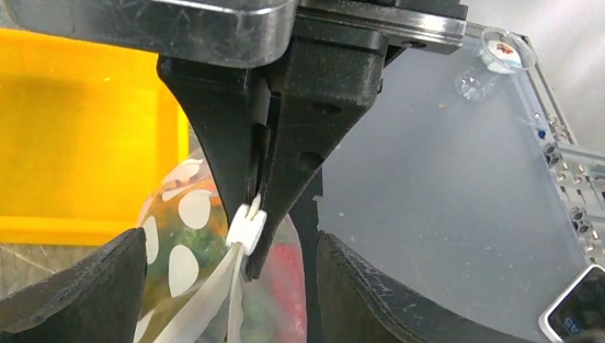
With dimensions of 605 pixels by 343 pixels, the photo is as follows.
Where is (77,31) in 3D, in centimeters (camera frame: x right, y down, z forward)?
(-3.4, -2.1, 6.7)

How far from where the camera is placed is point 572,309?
608 millimetres

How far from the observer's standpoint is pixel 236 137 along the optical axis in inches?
5.38

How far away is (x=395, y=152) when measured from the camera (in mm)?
674

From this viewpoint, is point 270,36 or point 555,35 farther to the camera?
point 555,35

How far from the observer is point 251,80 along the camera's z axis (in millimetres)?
116

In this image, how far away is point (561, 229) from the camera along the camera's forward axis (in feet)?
2.30

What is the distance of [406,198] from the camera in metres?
0.63

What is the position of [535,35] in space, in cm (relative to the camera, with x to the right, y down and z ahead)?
(51.0, -30.0, 111.2)

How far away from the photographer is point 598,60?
1.19 meters

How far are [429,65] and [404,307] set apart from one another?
785 mm

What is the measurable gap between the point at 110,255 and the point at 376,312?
0.216ft

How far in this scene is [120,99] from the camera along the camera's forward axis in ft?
1.85

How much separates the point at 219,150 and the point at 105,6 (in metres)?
0.08

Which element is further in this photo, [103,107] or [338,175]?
[338,175]

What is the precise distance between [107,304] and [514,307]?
1.924ft

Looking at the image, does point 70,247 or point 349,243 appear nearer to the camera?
point 70,247

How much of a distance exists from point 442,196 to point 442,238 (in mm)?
66

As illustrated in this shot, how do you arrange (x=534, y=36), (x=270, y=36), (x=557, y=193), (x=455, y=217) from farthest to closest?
(x=534, y=36) → (x=557, y=193) → (x=455, y=217) → (x=270, y=36)

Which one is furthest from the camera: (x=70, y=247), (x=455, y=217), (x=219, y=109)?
(x=455, y=217)

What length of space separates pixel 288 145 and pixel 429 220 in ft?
1.69

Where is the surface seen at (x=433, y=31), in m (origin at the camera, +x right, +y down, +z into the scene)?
(0.030, -0.032, 0.114)

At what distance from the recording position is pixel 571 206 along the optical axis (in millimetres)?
732
